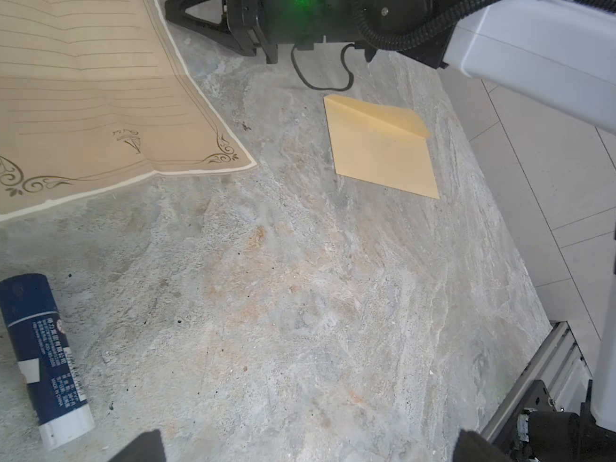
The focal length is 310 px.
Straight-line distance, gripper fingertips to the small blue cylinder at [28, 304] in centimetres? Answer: 19.6
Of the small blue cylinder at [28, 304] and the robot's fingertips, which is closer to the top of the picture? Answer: the small blue cylinder at [28, 304]
